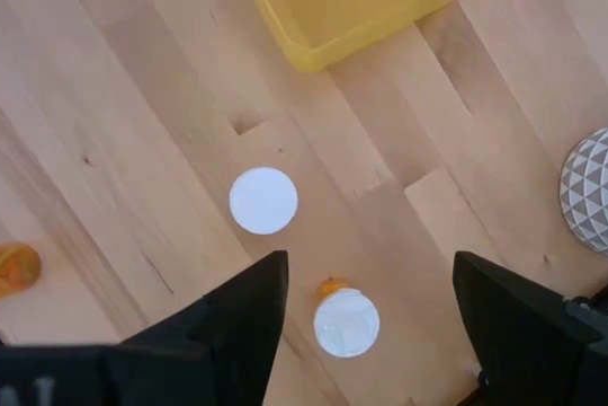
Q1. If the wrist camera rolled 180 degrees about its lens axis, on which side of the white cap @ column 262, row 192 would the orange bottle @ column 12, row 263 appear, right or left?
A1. right

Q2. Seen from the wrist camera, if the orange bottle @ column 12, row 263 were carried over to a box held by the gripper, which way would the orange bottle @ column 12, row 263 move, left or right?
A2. right

